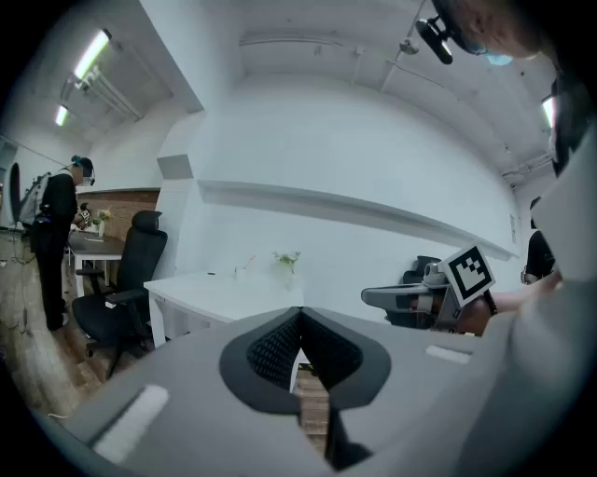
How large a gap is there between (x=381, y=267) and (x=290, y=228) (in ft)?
2.678

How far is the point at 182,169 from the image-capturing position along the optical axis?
2.857ft

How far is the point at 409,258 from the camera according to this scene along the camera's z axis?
1.059 metres

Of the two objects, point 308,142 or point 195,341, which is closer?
point 195,341

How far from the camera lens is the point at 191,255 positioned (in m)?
1.016

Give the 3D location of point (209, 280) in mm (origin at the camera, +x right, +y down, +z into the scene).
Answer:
(-578, 280, 802)

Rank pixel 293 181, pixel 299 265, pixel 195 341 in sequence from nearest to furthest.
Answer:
pixel 195 341 < pixel 293 181 < pixel 299 265

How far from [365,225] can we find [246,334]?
118.2 cm

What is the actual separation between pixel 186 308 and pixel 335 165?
4.011 feet

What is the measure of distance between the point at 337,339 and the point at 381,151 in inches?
54.70

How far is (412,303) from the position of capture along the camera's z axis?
0.154 meters

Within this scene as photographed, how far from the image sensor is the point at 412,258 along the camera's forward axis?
1.059 m

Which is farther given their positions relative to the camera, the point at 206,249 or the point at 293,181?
the point at 206,249

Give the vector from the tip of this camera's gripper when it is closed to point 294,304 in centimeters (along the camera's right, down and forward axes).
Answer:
(-3.2, 30.7, 60.9)

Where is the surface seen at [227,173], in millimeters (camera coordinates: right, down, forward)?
(-548, -493, 957)

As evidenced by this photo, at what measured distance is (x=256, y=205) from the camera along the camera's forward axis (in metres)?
1.097

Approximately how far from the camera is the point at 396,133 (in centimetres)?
101.3

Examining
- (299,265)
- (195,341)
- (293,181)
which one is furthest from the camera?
(299,265)

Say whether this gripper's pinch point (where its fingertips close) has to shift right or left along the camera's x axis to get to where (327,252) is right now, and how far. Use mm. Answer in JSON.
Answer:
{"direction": "right", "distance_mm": 216}

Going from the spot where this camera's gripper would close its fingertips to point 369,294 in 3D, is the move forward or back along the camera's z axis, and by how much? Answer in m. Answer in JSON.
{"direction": "forward", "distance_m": 0.090}

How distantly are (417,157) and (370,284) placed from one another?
4.144 feet

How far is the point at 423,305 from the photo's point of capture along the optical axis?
147 mm

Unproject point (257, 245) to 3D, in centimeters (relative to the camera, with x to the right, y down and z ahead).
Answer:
(-31.5, 5.9, 106.3)

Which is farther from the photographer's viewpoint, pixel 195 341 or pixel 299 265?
pixel 299 265

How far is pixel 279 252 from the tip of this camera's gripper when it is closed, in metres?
0.840

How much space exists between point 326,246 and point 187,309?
36.88 inches

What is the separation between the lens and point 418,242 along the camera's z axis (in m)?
1.075
